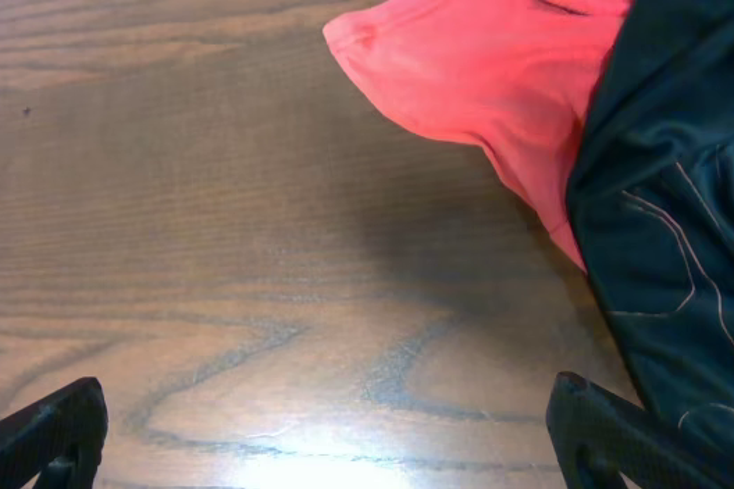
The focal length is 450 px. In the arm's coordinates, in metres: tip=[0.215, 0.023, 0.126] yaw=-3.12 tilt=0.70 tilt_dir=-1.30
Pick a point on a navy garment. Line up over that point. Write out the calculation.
Navy garment: at (670, 179)
Going straight down, the gripper lands at: (379, 383)
Offset right in the image ≈ 0.133 m
Offset up in the image ≈ 0.088 m
Image right, in the arm's axes = (cos(yaw), sin(yaw)) = (cos(-3.12), sin(-3.12)) = (-1.000, -0.022)
Image up, in the arm's axes = (-sin(yaw), cos(yaw)) = (0.022, -1.000)
Move = offset right × image right + offset up × image up = 0.133 × (-1.000, -0.022) + 0.088 × (0.022, -1.000) = (-0.131, -0.091) m
Target = tip + move = (0.215, 0.023) + (-0.131, -0.091) = (0.084, -0.068) m
Length of the move = √((-0.131)² + (-0.091)²) = 0.160 m
Already lined up (within 0.02 m)? 0.160 ≥ 0.02, so no
